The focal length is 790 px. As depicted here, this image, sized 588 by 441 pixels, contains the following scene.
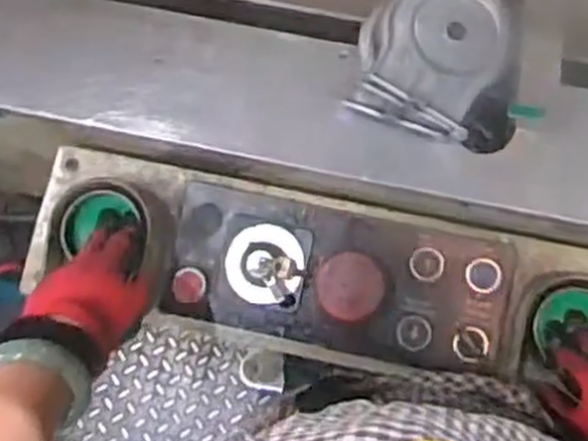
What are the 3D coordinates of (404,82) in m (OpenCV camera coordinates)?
(0.084, -0.105, 0.592)

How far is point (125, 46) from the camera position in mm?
697

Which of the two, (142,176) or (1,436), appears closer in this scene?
(1,436)

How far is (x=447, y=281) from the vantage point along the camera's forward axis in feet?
2.306

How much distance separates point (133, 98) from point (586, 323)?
0.429 metres

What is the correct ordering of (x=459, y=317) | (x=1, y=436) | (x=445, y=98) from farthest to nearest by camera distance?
(x=459, y=317), (x=445, y=98), (x=1, y=436)

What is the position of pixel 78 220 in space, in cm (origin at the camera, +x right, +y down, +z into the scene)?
(-18.8, -0.2, 72.4)

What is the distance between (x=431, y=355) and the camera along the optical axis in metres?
0.692

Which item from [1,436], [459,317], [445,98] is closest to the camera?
[1,436]

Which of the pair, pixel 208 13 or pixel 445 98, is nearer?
pixel 445 98

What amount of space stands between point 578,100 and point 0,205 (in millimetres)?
953

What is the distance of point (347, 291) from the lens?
2.323 ft

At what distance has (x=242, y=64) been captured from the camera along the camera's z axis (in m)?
0.698

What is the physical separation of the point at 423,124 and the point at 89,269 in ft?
0.928

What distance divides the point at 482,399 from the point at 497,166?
229 mm

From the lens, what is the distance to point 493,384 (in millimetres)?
555

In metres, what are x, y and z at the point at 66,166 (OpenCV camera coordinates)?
(-0.210, -0.052, 0.756)

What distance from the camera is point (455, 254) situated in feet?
2.322

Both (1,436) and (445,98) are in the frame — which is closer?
(1,436)

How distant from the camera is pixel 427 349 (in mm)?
693

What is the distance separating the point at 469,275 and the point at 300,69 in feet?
0.768

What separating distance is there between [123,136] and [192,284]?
0.471 feet

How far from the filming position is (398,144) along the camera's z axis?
27.89 inches
